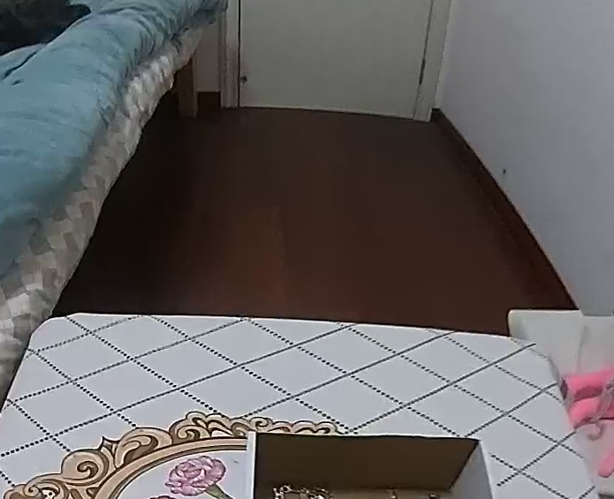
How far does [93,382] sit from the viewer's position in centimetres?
47.3

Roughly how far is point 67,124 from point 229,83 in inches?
65.50

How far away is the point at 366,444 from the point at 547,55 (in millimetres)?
1448

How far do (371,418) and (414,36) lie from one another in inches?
82.79

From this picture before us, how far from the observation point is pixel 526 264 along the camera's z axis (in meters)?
1.57

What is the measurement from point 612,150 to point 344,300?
0.77 m

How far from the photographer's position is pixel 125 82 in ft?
3.77

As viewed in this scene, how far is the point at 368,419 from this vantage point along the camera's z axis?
47.1cm

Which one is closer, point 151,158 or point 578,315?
point 578,315

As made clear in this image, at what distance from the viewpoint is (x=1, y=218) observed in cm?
53.7

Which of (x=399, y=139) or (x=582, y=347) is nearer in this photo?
(x=582, y=347)

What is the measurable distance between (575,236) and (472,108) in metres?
0.89

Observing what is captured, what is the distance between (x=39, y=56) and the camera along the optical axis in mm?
965

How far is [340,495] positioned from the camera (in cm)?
39.9

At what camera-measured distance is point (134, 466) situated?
0.40m

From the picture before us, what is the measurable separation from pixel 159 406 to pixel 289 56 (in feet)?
6.73

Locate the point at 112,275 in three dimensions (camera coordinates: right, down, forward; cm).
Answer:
(-49.0, 5.4, 132.2)

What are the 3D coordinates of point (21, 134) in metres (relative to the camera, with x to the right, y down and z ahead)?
(-0.357, -0.170, 0.630)

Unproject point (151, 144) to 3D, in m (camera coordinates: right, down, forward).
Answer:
(-0.573, -0.422, 1.997)

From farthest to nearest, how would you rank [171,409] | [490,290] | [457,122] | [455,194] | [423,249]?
1. [457,122]
2. [455,194]
3. [423,249]
4. [490,290]
5. [171,409]

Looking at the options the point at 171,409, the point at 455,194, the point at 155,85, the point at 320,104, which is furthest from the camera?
the point at 320,104

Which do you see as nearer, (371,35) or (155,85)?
(155,85)

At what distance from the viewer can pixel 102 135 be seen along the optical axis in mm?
878
